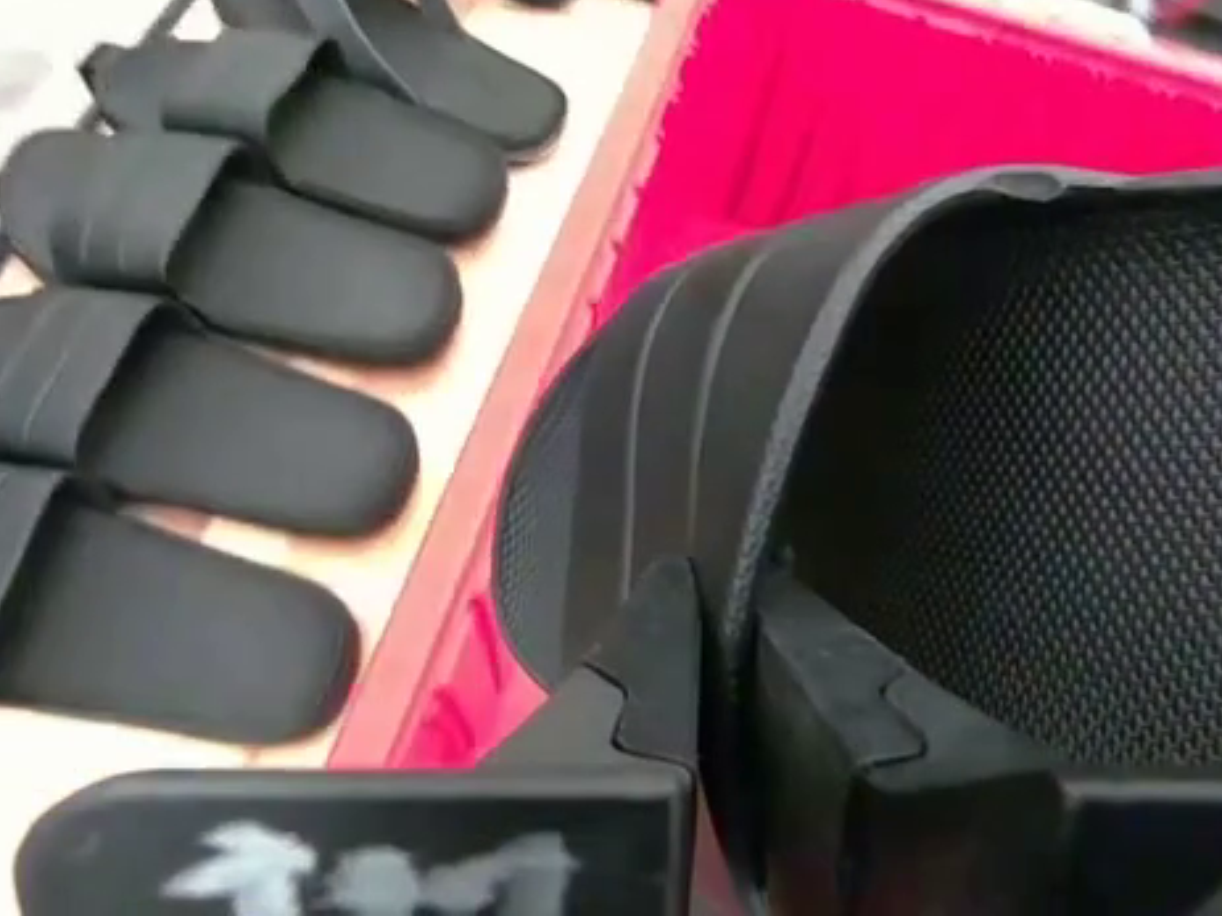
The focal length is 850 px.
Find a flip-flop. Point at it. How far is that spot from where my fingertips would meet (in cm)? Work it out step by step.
Where the fingertips would meet: pixel (708, 589), depth ≈ 10.9 cm
Flip-flop: pixel (138, 215), depth ≈ 47.0 cm
Forward = object depth − fingertip depth = 47.0 − 10.9 = 36.1 cm
Right of the fingertips ≈ -28.2 cm
Down from the fingertips ≈ -14.6 cm
Distance = √(forward² + right² + down²) = √(36.1² + (-28.2)² + (-14.6)²) = 48.1 cm
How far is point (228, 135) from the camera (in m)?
0.52
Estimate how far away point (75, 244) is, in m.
0.46
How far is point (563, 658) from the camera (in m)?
0.15
